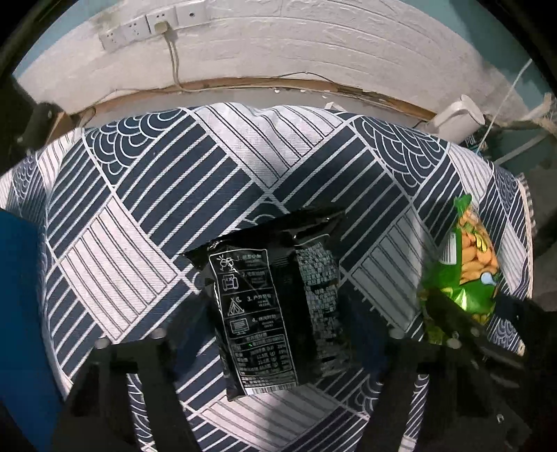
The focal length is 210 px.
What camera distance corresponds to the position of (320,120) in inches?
4.65

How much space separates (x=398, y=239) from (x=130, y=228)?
17.0cm

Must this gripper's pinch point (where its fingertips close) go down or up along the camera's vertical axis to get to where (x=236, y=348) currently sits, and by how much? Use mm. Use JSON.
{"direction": "down", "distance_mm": 17}

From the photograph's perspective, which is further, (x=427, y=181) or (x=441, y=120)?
(x=441, y=120)

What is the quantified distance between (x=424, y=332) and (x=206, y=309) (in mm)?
156

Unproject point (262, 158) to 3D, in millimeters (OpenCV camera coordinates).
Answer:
(-8, -43, 116)

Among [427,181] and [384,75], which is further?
[384,75]

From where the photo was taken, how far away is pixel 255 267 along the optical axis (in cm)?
9.2

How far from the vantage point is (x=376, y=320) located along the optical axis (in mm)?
77

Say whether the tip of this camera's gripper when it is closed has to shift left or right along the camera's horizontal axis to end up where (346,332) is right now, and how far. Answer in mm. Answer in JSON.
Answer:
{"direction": "right", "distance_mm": 33}

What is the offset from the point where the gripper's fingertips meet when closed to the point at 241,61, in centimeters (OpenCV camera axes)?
(-10.5, -54.7, 33.9)

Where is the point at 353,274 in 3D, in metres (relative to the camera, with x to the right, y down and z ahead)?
(0.046, 0.025, 0.123)

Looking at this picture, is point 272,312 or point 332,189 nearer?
point 272,312

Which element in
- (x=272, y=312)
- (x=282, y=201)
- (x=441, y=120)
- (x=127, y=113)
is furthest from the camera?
(x=127, y=113)

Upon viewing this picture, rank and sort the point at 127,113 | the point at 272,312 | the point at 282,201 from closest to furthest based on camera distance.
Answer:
the point at 272,312 < the point at 282,201 < the point at 127,113

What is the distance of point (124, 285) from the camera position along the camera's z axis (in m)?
0.104

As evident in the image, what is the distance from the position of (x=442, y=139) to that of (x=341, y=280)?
153mm

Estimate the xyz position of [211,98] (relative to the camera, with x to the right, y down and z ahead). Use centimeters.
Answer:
(-20.8, -43.3, 55.6)

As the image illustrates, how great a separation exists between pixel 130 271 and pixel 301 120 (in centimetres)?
13.9

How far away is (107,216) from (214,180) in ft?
0.247

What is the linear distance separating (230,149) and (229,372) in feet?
0.391

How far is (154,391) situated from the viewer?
44 mm

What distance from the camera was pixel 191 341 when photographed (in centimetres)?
7.1

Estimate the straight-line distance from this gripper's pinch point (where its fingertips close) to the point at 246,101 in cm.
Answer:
62.8

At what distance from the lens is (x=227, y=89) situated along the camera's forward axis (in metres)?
0.564

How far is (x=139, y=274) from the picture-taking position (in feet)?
0.350

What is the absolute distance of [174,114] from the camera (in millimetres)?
107
